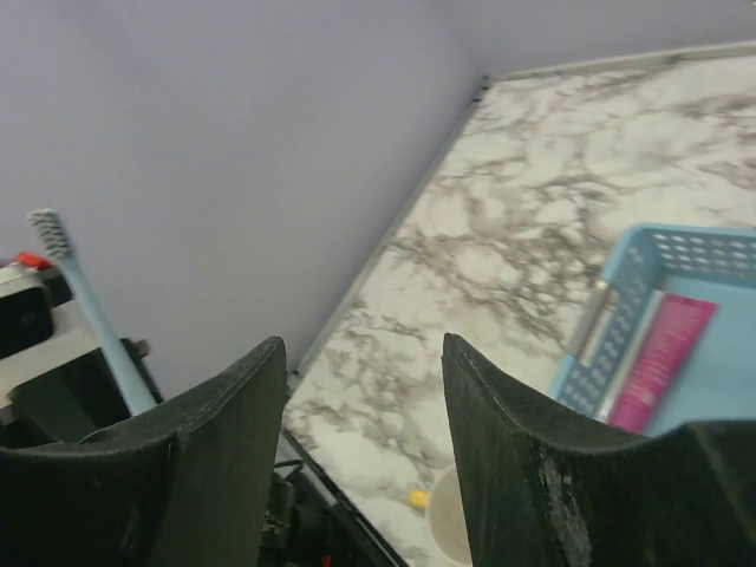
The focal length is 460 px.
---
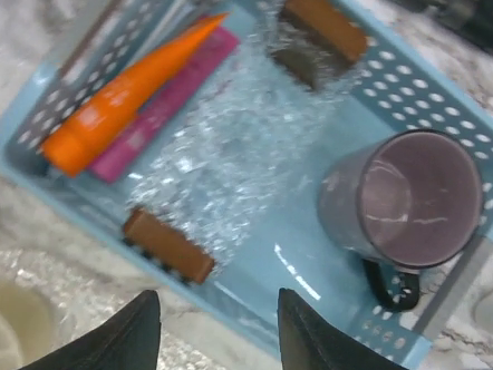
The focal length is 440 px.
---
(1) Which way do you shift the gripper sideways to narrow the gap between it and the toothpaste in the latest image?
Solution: left
